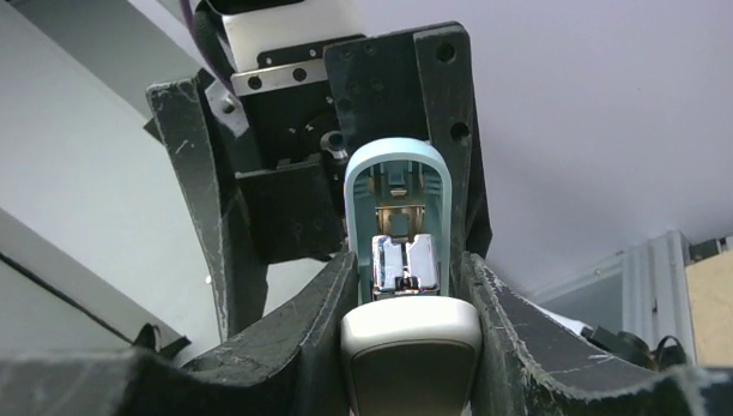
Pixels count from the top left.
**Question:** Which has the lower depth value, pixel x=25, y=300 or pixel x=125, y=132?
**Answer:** pixel x=25, y=300

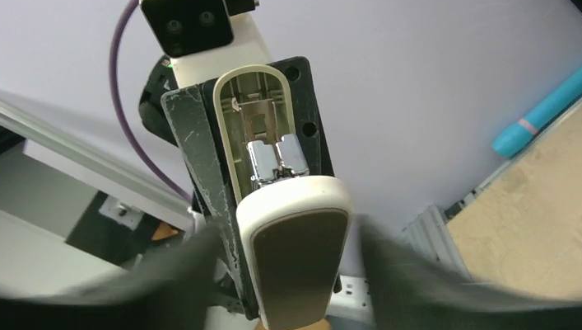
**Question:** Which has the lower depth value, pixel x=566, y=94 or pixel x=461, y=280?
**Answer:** pixel x=461, y=280

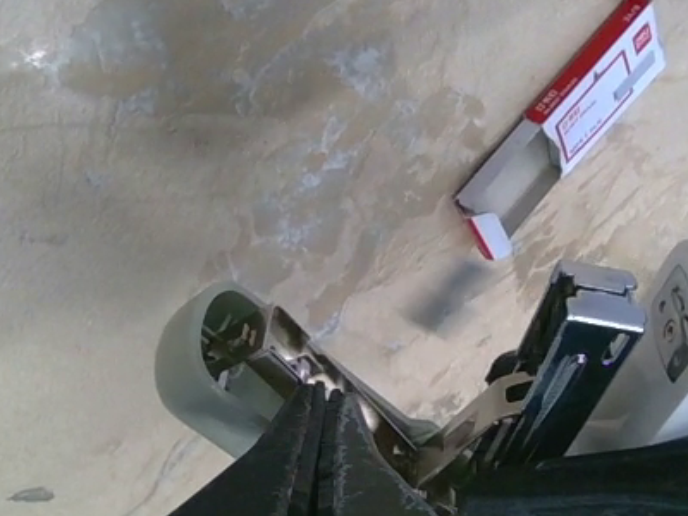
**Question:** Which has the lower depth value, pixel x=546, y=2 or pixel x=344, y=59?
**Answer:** pixel x=344, y=59

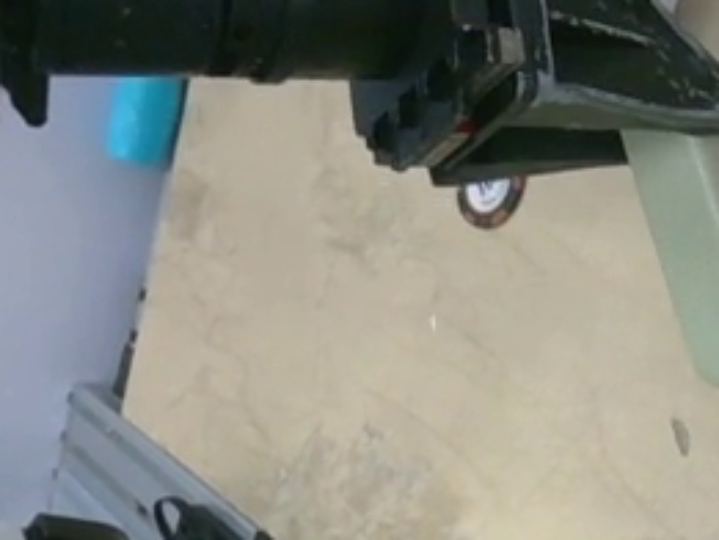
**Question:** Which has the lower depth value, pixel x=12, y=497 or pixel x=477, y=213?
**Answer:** pixel x=477, y=213

